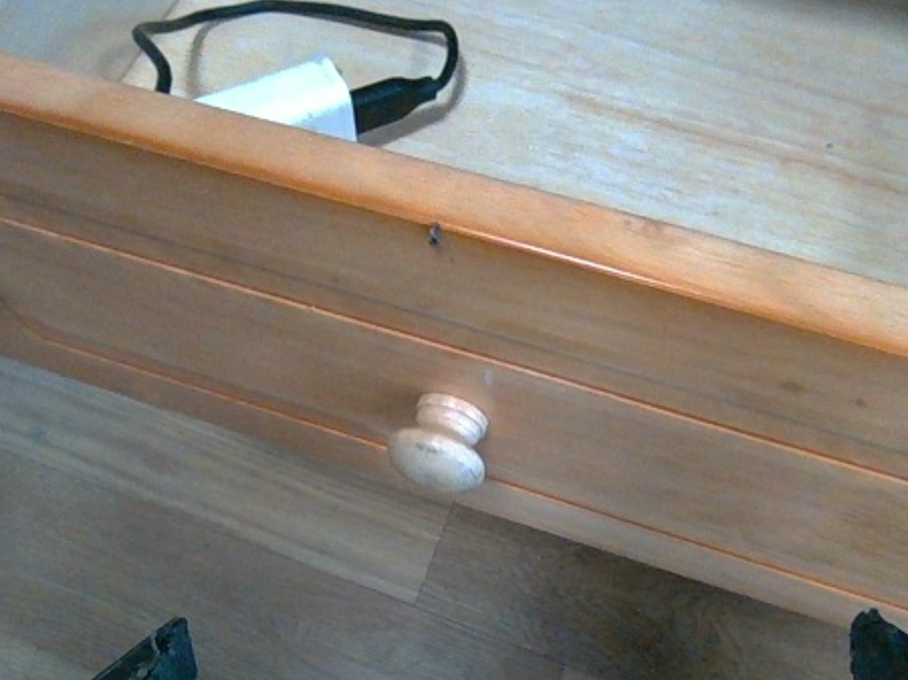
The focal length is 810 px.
> from the fingertips, is the open drawer at (646, 398) under 3.8 cm away
[1] Yes [2] No
[2] No
> Is the charger at (287, 97) positioned to the left or right of the gripper in this frame?
[1] left [2] right
[1] left
> Figure out the distance from the fingertips to the knob at (440, 444).
[1] 15.5 cm [2] 5.7 cm [3] 9.4 cm
[3] 9.4 cm
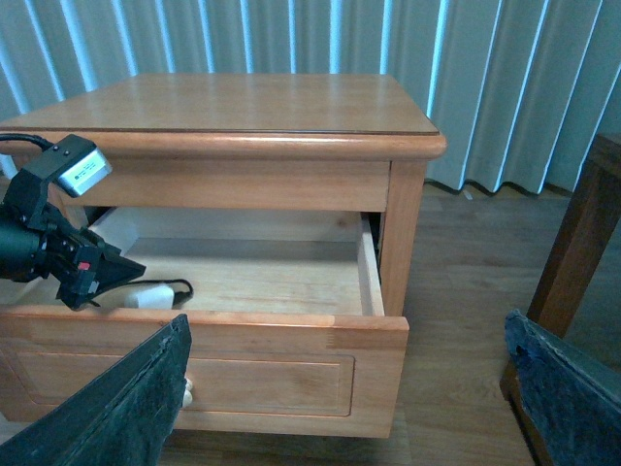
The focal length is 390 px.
> from the fingertips, is the charger at (146, 297) under 20 cm away
[1] Yes [2] No
[2] No
> Is the drawer at (291, 329) positioned to the left or right of the gripper in this frame?
[1] left [2] right
[1] left
